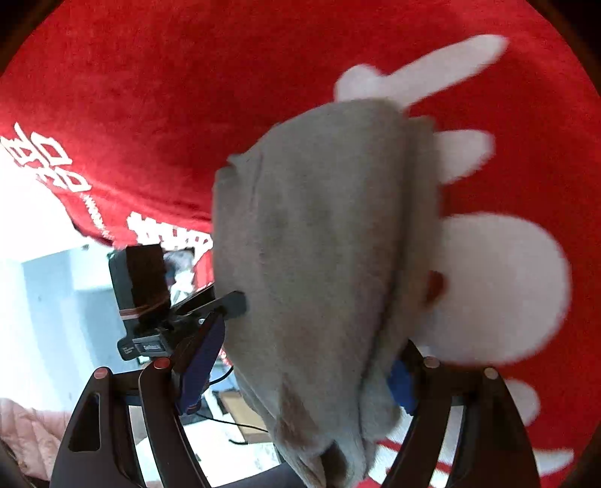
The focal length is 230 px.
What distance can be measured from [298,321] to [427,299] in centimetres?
6.6

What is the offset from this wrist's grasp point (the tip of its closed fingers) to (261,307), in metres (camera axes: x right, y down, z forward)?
(-0.025, -0.003, 0.019)

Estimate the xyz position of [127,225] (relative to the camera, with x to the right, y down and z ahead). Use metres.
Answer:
(-0.594, -0.107, 0.635)

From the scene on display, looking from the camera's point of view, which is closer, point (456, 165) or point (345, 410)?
point (456, 165)

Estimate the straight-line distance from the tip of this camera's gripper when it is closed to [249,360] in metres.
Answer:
0.066

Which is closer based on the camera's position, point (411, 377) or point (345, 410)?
point (411, 377)

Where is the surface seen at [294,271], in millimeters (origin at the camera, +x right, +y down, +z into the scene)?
(-2, 8, 121)

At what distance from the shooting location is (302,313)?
11.6cm

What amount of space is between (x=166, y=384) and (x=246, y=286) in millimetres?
108

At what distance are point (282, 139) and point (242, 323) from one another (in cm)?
13.7

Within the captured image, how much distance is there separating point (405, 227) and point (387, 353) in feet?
0.173

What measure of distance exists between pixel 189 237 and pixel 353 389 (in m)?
0.795

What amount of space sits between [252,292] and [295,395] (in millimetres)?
77

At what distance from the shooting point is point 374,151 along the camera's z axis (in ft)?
0.266

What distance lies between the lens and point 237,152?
0.230m

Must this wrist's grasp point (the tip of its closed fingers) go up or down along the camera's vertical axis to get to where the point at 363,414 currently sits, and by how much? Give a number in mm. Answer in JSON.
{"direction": "down", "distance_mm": 43}

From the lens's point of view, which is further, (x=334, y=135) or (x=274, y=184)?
(x=274, y=184)

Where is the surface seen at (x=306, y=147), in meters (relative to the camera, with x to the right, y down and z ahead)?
(0.004, -0.059, 0.114)

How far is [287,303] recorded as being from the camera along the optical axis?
0.126 metres

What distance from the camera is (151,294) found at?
8.45 inches

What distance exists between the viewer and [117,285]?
17.4cm

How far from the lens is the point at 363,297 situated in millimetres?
88

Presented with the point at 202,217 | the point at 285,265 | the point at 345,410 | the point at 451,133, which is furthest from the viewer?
the point at 202,217

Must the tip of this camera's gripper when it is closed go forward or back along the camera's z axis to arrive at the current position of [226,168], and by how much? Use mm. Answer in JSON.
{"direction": "forward", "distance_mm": 113}

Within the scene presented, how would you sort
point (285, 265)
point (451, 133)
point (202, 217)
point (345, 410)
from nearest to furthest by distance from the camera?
point (451, 133) < point (345, 410) < point (285, 265) < point (202, 217)

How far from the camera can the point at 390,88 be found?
0.085 m

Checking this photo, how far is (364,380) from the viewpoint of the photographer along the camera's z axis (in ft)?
0.300
